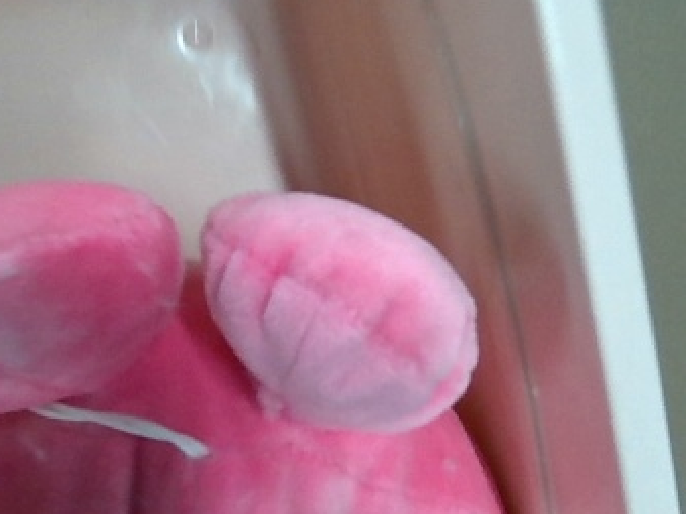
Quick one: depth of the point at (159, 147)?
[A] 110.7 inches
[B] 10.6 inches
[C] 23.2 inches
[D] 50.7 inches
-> B
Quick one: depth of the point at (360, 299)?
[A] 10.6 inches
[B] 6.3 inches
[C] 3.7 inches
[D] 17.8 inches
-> B
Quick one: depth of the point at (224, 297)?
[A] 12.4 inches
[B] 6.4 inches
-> B
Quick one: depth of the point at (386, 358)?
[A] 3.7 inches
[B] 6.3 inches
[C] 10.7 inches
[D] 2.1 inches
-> B
